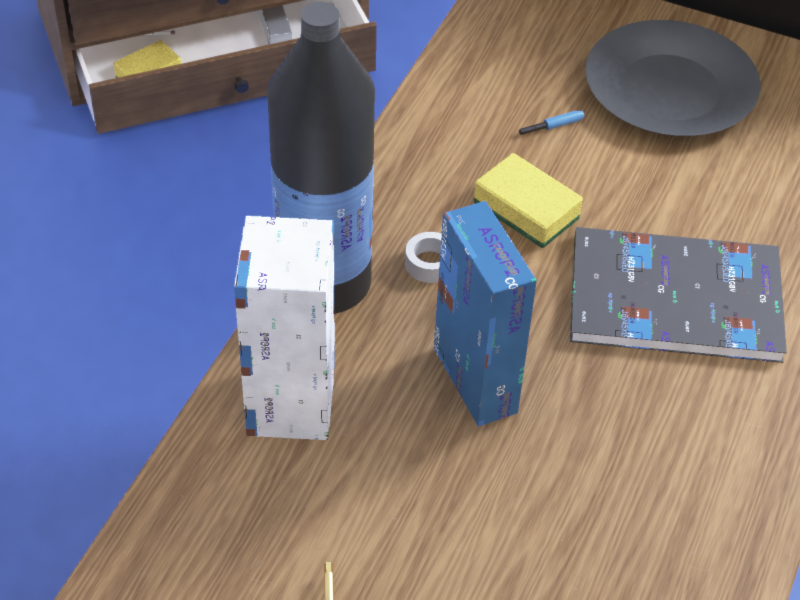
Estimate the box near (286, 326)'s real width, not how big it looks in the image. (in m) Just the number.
0.08

